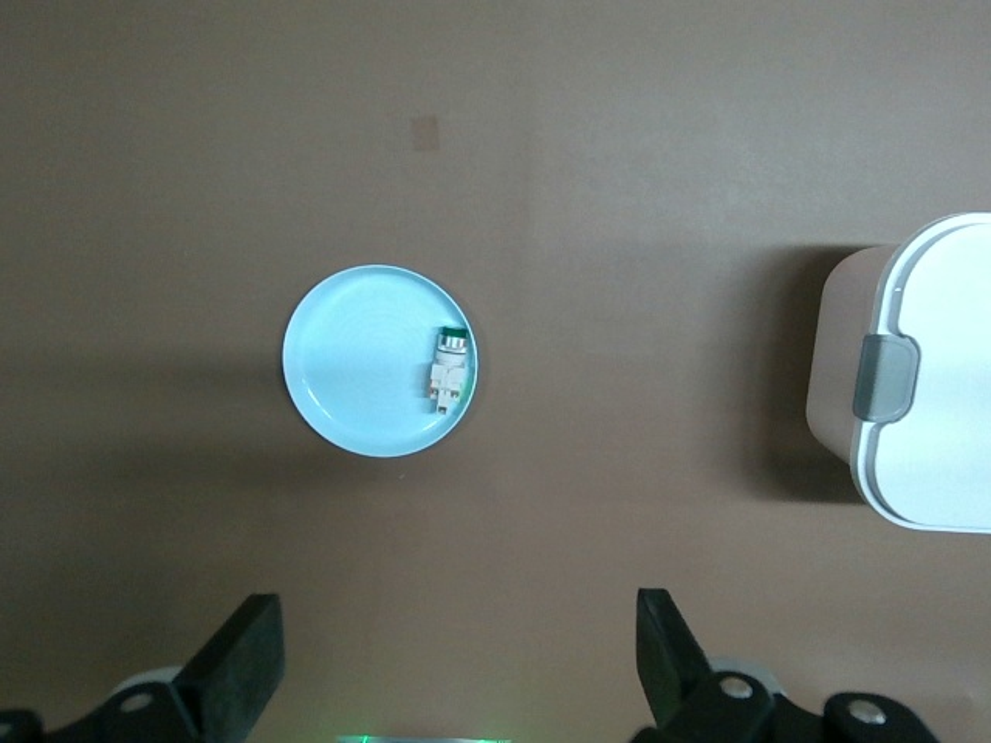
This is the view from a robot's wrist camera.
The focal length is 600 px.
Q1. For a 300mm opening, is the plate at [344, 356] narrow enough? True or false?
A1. True

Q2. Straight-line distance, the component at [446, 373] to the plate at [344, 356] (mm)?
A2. About 107mm

